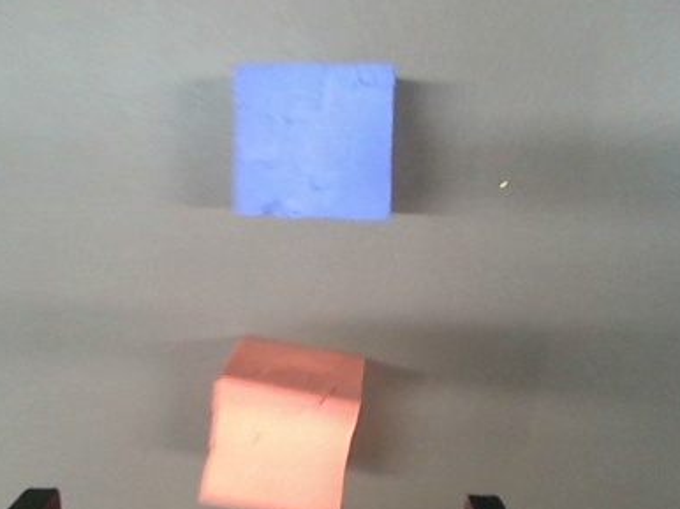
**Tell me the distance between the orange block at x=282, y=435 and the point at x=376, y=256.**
approx 9.6 centimetres

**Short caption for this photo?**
Blue and orange blocks on grey

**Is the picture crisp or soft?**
Slightly soft and grainy

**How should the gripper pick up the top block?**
Grip opposite sides, squeeze gently

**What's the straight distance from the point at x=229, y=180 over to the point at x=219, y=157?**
1.2 centimetres

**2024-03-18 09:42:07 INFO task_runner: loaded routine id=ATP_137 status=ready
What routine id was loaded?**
ATP_137

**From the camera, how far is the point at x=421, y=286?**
The depth is 33.1 centimetres.

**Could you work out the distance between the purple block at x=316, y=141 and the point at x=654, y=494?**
Roughly 24.5 centimetres.

